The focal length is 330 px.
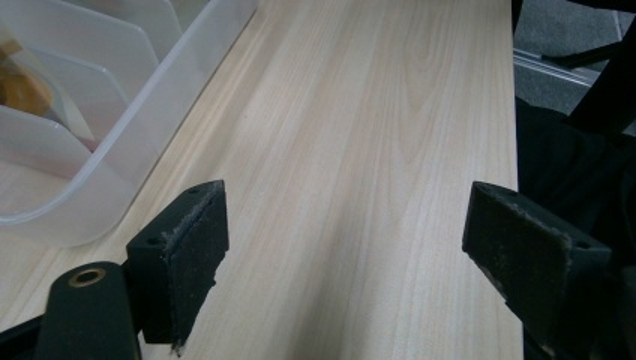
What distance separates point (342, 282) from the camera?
0.159 meters

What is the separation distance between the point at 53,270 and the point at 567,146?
39.5cm

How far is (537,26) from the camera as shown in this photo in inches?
56.32

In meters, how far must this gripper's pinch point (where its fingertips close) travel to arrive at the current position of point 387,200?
0.075

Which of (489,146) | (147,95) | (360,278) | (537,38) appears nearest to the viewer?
(147,95)

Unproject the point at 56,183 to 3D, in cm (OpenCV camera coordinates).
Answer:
(-13.3, 0.2, 16.4)

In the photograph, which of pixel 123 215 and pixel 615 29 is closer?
pixel 123 215

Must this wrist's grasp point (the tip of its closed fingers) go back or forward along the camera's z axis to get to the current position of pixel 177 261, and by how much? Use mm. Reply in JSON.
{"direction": "back", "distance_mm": 51}

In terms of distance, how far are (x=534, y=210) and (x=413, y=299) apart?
104mm

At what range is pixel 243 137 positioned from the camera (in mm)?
192

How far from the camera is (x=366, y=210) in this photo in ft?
0.583

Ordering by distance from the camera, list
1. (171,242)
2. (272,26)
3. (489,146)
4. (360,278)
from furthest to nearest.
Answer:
(272,26) → (489,146) → (360,278) → (171,242)

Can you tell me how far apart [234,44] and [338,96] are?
0.273 ft

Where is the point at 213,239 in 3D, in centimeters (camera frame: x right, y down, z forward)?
(-2.6, 1.5, 8.1)

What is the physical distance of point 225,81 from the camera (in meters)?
0.210

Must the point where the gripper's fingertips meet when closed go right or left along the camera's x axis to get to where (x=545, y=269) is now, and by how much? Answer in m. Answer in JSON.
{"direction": "right", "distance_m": 0.033}

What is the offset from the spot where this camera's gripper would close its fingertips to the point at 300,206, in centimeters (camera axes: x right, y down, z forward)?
(-1.9, 0.6, 6.1)

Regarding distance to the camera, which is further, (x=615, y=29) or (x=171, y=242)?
(x=615, y=29)

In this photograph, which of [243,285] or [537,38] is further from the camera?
[537,38]

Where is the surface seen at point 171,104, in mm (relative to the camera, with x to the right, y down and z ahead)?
(-74, -39, 165)

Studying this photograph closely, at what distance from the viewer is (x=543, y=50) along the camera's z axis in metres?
1.357

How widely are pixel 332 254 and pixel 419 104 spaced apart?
120 millimetres

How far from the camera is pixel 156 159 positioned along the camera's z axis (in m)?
0.175

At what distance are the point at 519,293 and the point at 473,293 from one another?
107 mm

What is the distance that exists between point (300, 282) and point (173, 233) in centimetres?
10.2

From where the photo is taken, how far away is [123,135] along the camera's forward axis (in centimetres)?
13.1

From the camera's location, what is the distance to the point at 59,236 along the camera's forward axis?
0.128 meters
